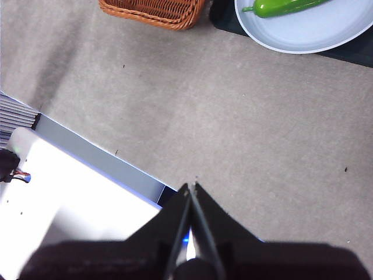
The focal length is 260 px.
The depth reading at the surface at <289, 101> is 36.3 centimeters.
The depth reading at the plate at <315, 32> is 35.7 centimeters.
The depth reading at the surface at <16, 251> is 51.0 centimeters.
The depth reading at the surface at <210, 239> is 8.2 centimeters.
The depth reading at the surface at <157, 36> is 46.8 centimeters.
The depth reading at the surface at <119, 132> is 46.7 centimeters.
